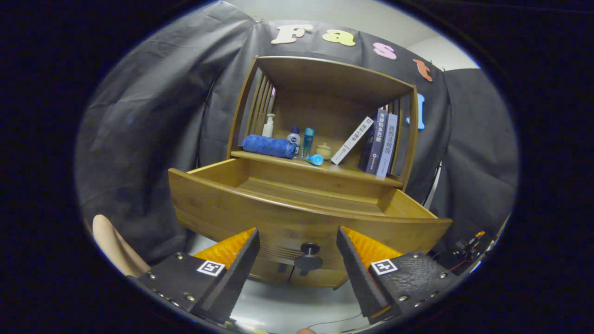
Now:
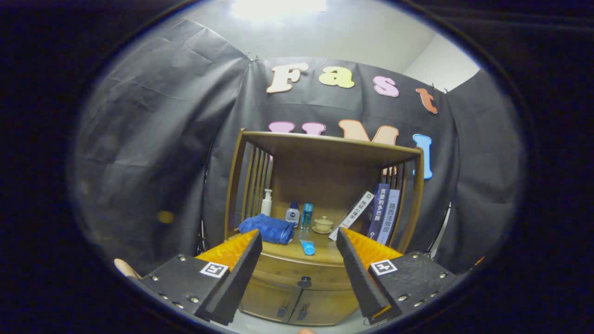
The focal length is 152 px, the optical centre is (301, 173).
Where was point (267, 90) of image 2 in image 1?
[272, 41]
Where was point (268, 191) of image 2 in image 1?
[270, 115]
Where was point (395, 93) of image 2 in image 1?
[393, 56]
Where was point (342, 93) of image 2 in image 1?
[343, 48]
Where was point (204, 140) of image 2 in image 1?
[206, 81]
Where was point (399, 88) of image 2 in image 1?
[397, 55]
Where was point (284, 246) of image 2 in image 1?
[290, 159]
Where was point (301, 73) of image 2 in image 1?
[306, 31]
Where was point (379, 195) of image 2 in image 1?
[378, 118]
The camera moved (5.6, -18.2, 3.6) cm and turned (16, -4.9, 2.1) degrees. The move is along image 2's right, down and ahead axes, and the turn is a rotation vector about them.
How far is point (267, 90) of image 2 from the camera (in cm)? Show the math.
In image 1: (272, 41)
Lens distortion: too large to triangulate
Depth by eye ≈ 90.2 cm
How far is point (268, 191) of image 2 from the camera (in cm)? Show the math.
In image 1: (270, 115)
Lens distortion: too large to triangulate
Depth by eye ≈ 63.1 cm
